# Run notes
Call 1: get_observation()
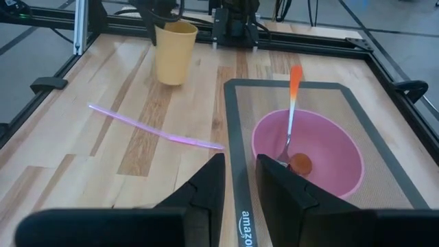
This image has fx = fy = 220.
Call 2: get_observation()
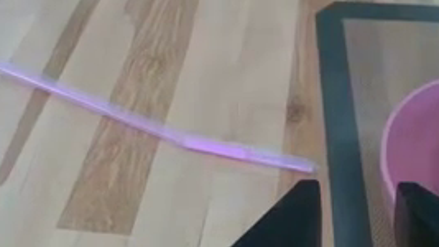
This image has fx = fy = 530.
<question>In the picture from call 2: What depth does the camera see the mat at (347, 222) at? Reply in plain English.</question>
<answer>Somewhere near 341 millimetres.</answer>
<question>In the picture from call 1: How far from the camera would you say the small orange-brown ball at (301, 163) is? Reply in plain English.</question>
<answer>That's 347 millimetres.</answer>
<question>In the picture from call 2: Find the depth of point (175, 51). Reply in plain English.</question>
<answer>It's about 453 millimetres away.</answer>
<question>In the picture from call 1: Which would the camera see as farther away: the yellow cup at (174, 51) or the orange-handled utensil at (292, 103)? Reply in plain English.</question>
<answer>The yellow cup lies farther out.</answer>
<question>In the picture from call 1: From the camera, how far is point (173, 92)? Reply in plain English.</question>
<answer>Point (173, 92) sits about 457 millimetres away.</answer>
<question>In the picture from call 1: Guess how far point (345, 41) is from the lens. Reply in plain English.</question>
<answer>Looks like 631 millimetres.</answer>
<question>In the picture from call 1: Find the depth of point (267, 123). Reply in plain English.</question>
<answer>Estimated at 336 millimetres.</answer>
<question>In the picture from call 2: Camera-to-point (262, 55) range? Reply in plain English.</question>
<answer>Approximately 447 millimetres.</answer>
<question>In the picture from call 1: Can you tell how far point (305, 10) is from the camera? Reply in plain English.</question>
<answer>About 3078 millimetres.</answer>
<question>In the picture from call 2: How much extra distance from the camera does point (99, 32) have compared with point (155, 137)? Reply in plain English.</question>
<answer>Roughly 76 millimetres farther from the camera.</answer>
